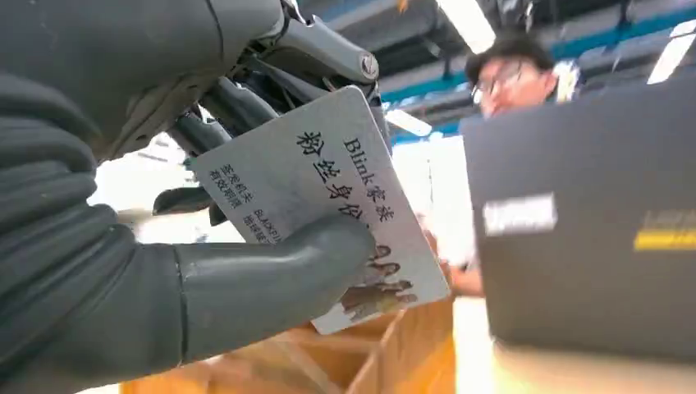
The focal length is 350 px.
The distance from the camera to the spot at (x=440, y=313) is 24.3 centimetres.
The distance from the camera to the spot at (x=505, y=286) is 36.2 centimetres.
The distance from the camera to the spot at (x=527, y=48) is 66.2 centimetres.
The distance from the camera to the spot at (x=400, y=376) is 18.8 centimetres.
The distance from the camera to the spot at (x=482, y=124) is 35.0 centimetres.
